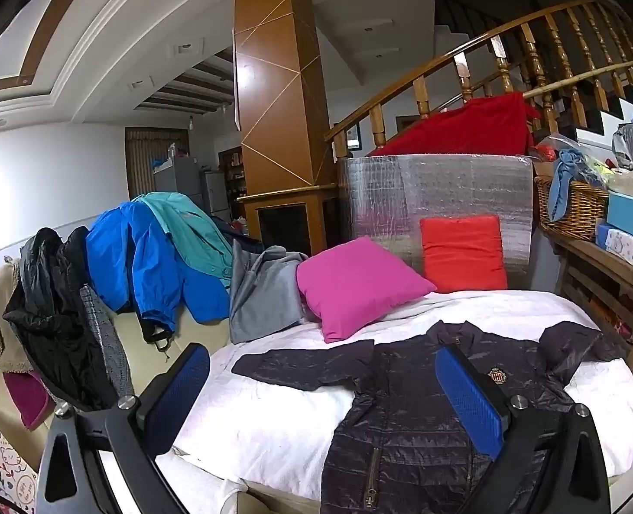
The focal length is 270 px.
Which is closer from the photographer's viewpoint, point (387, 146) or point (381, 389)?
point (381, 389)

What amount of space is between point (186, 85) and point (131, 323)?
171.16 inches

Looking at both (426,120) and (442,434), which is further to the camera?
(426,120)

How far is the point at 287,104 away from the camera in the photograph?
1.15 metres

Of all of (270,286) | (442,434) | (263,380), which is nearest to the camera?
(442,434)

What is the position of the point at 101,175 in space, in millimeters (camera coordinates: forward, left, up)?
(3237, 3585, 1405)

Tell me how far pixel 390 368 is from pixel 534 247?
3.636ft

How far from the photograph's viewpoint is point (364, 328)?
82.1 centimetres

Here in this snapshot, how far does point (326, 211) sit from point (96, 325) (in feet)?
3.56

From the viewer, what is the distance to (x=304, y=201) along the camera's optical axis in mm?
1240

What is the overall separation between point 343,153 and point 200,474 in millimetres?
1478

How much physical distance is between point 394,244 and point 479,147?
679mm

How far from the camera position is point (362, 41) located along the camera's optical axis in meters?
3.01

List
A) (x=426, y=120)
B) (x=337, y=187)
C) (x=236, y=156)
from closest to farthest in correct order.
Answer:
(x=426, y=120)
(x=337, y=187)
(x=236, y=156)

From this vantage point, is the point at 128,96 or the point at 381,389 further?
the point at 128,96

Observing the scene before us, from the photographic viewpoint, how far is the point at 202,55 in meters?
2.44

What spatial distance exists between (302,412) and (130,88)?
14.180 ft

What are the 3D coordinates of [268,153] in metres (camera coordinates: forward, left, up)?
(1.246, 0.239, 0.515)

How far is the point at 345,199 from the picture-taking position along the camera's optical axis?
1.38m

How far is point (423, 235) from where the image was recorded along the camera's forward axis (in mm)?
1204

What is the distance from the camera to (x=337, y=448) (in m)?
0.39

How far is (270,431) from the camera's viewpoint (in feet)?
1.54

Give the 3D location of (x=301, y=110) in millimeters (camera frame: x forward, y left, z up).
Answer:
(1131, 71, 694)
